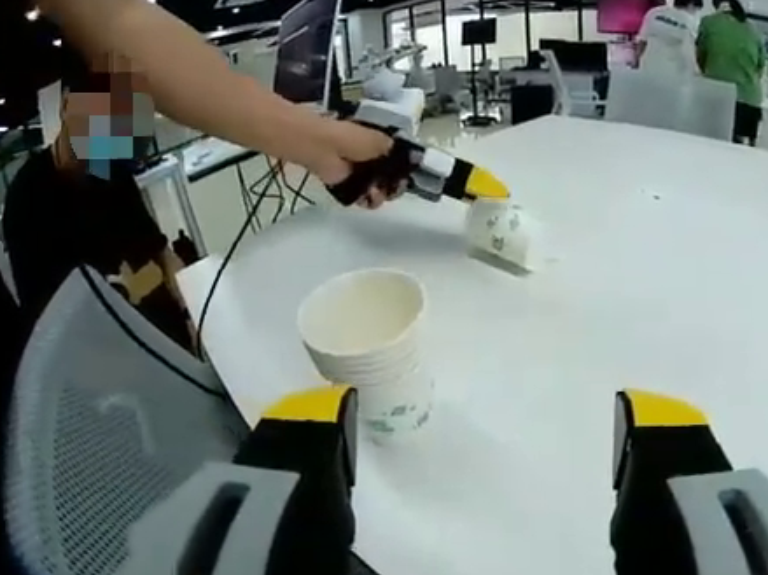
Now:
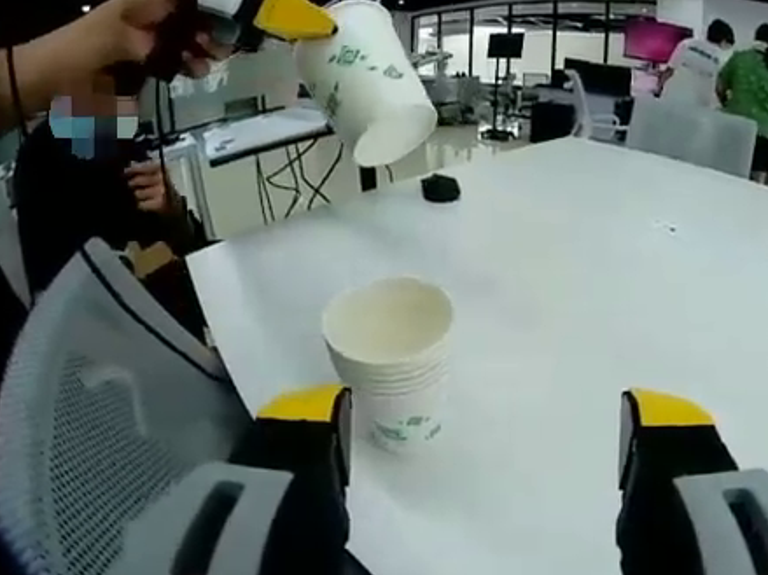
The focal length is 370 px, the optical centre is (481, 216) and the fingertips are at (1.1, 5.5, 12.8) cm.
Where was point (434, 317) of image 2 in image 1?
[406, 304]
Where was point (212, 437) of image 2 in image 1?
[212, 445]
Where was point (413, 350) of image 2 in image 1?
[386, 339]
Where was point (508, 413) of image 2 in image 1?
[496, 397]
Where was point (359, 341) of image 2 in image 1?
[334, 335]
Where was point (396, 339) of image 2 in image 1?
[369, 330]
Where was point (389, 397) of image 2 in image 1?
[368, 388]
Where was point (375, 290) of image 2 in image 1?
[348, 284]
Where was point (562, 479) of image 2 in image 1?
[556, 464]
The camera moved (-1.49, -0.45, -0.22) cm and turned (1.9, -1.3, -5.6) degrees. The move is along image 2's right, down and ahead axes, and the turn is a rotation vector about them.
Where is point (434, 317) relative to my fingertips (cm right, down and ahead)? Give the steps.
Same point in image 1: (406, 304)
Lens distortion: small
Corrected for the turn = (406, 304) rotated by (-1.9, 1.3, 5.6) degrees = (405, 309)
Disparity in x = 405 - 434 = -29 px
Pixels from centre = 405 - 481 = -76 px
Depth = (focal length * move right - pixels from centre * move ahead) / disparity = (370 * (-1.49) - (-76) * (-0.22)) / (-29) = (-551.3 - 16.72) / (-29) = -568.02 / (-29) = 19.6 cm
Right of the camera: about -2.6 cm
Down from the camera: about 5.5 cm
From the fingertips = (right, down, depth) - fingertips = (-2.6, 5.5, 19.6) - (1.1, 5.5, 12.8) = (-3.7, 0.0, 6.8) cm
Between the fingers? no
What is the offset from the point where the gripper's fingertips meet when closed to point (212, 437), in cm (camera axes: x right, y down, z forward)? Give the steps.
Same point in image 1: (212, 445)
Lens distortion: too large to triangulate
Estimated depth: about 17.2 cm
Right of the camera: about -18.9 cm
Down from the camera: about 15.6 cm
From the fingertips = (right, down, depth) - fingertips = (-18.9, 15.6, 17.2) - (1.1, 5.5, 12.8) = (-20.0, 10.1, 4.4) cm
Between the fingers? no
